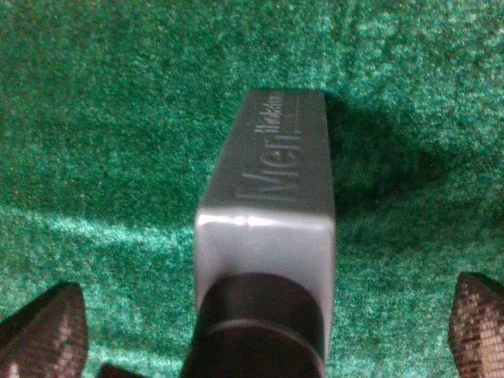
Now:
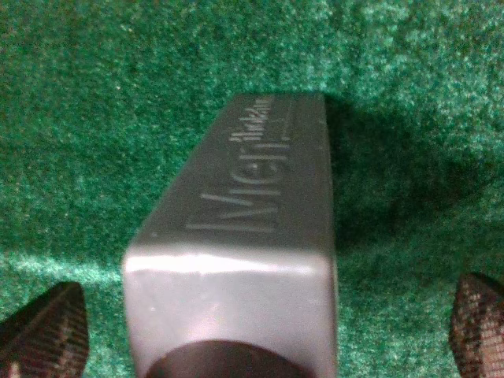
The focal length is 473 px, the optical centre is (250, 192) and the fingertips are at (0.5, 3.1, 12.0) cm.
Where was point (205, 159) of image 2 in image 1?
[240, 146]
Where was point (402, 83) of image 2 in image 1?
[387, 86]
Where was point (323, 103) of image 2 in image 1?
[323, 101]
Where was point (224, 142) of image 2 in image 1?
[251, 132]
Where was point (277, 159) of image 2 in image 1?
[293, 148]
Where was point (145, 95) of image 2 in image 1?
[175, 86]
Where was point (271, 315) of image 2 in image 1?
[294, 257]
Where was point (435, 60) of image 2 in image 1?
[414, 69]
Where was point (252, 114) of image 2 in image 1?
[268, 109]
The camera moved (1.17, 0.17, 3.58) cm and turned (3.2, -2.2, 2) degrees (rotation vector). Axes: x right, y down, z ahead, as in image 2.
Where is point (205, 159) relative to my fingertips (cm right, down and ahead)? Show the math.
Same point in image 1: (240, 146)
Lens distortion: small
With the camera's turn undone = (240, 146) rotated by (-3.2, 2.2, -2) degrees = (257, 173)
Shift in x = 257 - 205 = 52 px
Pixels from centre = 257 - 250 = 7 px
Depth = (focal length · move right - pixels from centre · move ahead) / shift = (473 · 1.17 - 7 · 3.58) / 52 = (553.41 - 25.06) / 52 = 528.35 / 52 = 10.2 cm
Right of the camera = (x - centre x) · depth / focal length = (205 - 250) · 10.2 / 473 = -1.0 cm
Down from the camera = (y - centre y) · depth / focal length = (159 - 192) · 10.2 / 473 = -0.7 cm
Offset = (right, down, depth) - fingertips = (-1.0, -0.7, 10.2) - (0.5, 3.1, 12.0) = (-1.5, -3.8, -1.8) cm
Is that point where the fingertips would close? no
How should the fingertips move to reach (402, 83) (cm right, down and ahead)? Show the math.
Same point in image 1: (387, 86)
Lens distortion: small
With the camera's turn undone = (387, 86) rotated by (-3.2, 2.2, -2) degrees = (402, 107)
Shift in y = 107 - 83 = 24 px
Pixels from centre = 107 - 192 = -85 px
Depth = (focal length · move down - pixels from centre · move ahead) / shift = (473 · 0.17 - (-85) · 3.58) / 24 = (80.41 - (-304.3)) / 24 = 384.71 / 24 = 16.0 cm
Right of the camera = (x - centre x) · depth / focal length = (402 - 250) · 16.0 / 473 = 5.1 cm
Down from the camera = (y - centre y) · depth / focal length = (83 - 192) · 16.0 / 473 = -3.7 cm
Offset = (right, down, depth) - fingertips = (5.1, -3.7, 16.0) - (0.5, 3.1, 12.0) = (4.6, -6.8, 4.0) cm
Is that point where the fingertips would close? no
